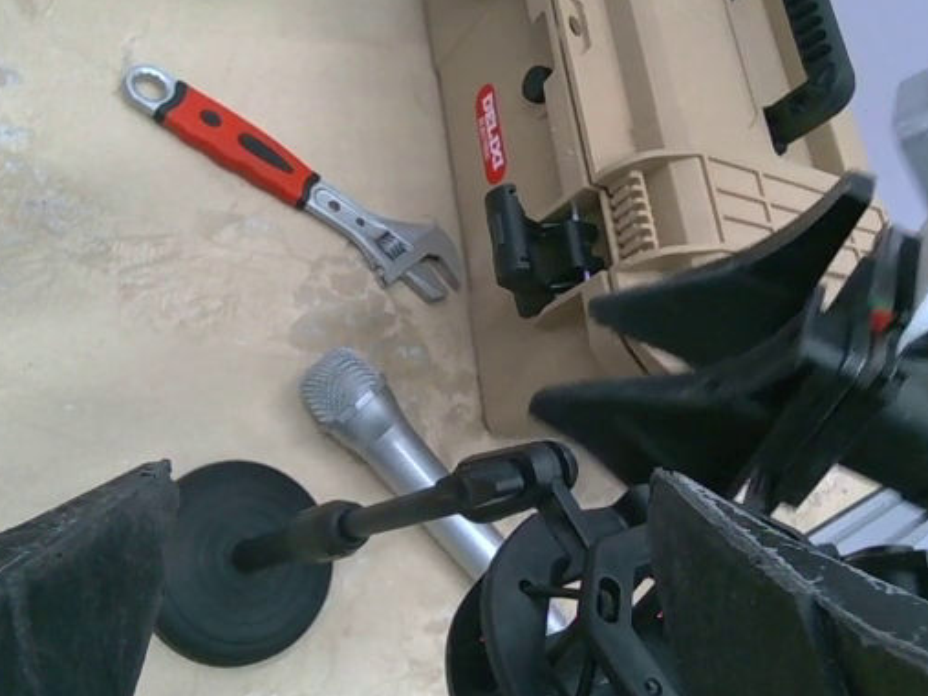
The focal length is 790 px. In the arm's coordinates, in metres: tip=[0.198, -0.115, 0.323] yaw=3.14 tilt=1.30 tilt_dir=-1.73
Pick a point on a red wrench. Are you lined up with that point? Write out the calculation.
Red wrench: at (260, 173)
Spot straight below the gripper: (116, 619)
Error right in the picture: about 0.040 m
Error up in the picture: about 0.276 m
Picture right, in the arm's axes = (cos(yaw), sin(yaw)) = (cos(3.14), sin(3.14)) = (-1.000, 0.002)
Picture up, in the arm's axes = (-sin(yaw), cos(yaw)) = (-0.002, -1.000)
Move = error right * picture right + error up * picture up = 0.040 * (-1.000, 0.002) + 0.276 * (-0.002, -1.000) = (-0.041, -0.276) m
Target = tip + move = (0.198, -0.115) + (-0.041, -0.276) = (0.157, -0.391) m
Length of the move = sqrt((-0.041)^2 + (-0.276)^2) = 0.279 m
Lined up (within 0.02 m)? 0.279 >= 0.02, so no
